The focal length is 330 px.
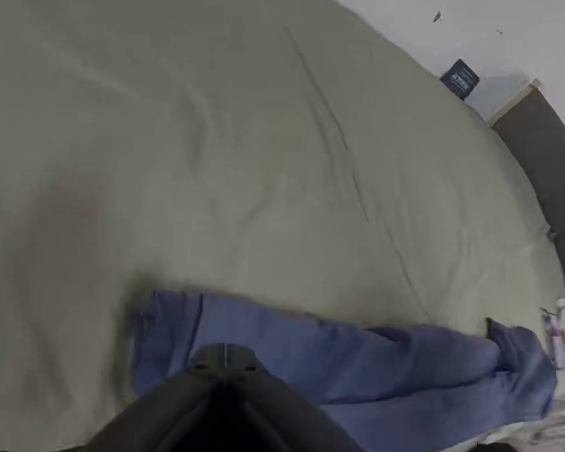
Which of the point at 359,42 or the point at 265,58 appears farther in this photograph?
the point at 359,42

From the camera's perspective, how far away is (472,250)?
50.4 cm

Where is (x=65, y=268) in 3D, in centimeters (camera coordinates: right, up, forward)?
(-12.6, -2.7, 16.3)

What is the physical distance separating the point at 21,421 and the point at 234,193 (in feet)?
0.725

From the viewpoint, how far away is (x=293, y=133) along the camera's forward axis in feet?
1.146

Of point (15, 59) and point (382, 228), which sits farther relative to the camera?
point (382, 228)

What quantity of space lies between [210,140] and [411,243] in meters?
0.268

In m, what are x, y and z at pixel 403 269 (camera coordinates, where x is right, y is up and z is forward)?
(0.137, -0.049, 0.357)

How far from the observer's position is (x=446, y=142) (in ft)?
2.252

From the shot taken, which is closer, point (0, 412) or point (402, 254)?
point (0, 412)

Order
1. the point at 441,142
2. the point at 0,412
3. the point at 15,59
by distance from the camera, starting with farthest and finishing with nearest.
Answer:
the point at 441,142
the point at 15,59
the point at 0,412

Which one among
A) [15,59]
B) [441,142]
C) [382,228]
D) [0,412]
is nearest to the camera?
[0,412]

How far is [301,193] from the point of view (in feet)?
1.025

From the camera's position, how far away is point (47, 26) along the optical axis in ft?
0.746

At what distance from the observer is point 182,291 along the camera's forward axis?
0.201 meters

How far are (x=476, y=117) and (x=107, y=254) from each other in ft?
4.672

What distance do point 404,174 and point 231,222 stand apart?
0.315 meters

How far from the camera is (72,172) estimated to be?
19.0 cm

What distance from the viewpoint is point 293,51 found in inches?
18.38

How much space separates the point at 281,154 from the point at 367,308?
17.0 centimetres

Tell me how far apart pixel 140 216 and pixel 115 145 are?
0.207 feet

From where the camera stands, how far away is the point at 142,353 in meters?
0.162

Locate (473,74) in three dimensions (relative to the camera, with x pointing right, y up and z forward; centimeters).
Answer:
(86.1, 63.5, 119.9)
